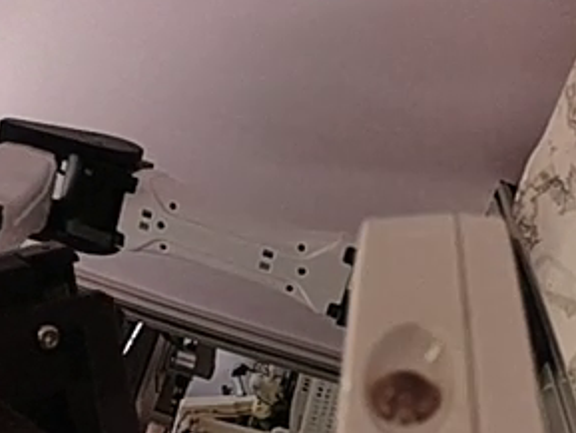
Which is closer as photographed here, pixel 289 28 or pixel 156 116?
pixel 289 28

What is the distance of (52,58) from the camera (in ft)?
2.507

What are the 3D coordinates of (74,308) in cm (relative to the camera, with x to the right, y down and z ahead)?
(-6.2, 2.6, 19.2)

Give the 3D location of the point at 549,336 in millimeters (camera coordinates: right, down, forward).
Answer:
(193, 90, 480)

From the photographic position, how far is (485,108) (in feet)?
2.289

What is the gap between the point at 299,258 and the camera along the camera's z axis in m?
0.533

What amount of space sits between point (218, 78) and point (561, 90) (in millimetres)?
368

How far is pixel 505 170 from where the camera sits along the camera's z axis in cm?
72.1

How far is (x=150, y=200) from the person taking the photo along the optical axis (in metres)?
0.545

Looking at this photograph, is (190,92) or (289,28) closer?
(289,28)

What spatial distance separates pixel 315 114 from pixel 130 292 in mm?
342

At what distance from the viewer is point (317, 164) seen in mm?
760

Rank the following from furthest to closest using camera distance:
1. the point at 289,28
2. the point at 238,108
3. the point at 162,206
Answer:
the point at 238,108 → the point at 289,28 → the point at 162,206

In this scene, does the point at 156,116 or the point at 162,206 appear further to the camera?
the point at 156,116

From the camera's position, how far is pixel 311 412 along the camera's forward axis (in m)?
1.158

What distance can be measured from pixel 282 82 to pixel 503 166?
0.256m

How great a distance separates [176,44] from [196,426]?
959 mm

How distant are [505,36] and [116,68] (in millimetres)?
426

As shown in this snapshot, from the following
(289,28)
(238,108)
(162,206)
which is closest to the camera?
(162,206)

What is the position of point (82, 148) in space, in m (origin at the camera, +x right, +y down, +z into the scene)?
(-0.166, -0.054, 0.536)

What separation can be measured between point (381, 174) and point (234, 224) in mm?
260

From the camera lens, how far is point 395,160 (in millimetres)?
740

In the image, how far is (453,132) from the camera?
28.17 inches
